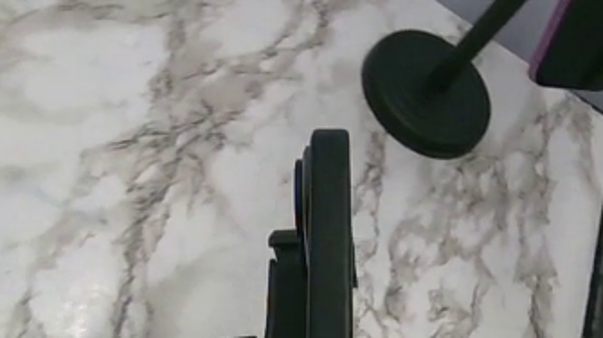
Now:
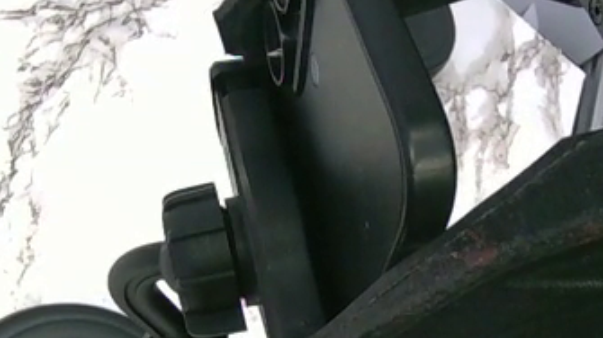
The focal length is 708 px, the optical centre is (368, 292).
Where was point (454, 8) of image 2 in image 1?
[488, 80]
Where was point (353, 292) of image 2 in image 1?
moved
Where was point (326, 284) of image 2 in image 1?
moved
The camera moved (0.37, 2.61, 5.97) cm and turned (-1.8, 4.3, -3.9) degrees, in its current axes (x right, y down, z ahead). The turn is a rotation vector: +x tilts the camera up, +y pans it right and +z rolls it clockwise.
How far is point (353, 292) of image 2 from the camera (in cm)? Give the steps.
In image 1: it moved, so can't triangulate
Depth by eye ≈ 12.4 cm
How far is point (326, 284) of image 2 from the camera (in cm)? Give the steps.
In image 1: it moved, so can't triangulate
Depth by eye ≈ 13.6 cm
